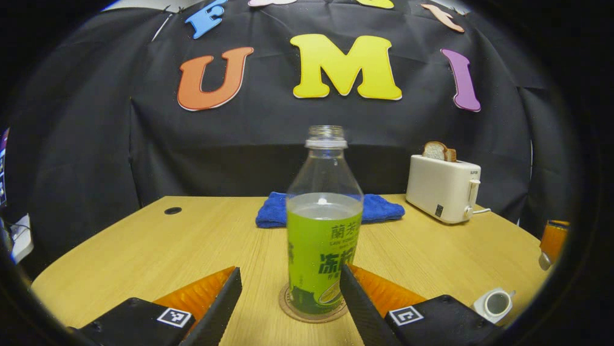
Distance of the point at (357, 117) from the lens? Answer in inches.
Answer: Looks like 20.1 in.
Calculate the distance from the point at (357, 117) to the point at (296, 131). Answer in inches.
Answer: I get 6.9 in.
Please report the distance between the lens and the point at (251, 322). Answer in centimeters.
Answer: The camera is 12.8 cm from the point at (251, 322).
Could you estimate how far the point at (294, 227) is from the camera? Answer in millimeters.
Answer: Roughly 128 mm from the viewpoint.
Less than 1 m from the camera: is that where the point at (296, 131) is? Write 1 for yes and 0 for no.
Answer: 1
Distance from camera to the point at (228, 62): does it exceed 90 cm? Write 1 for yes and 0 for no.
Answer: 0
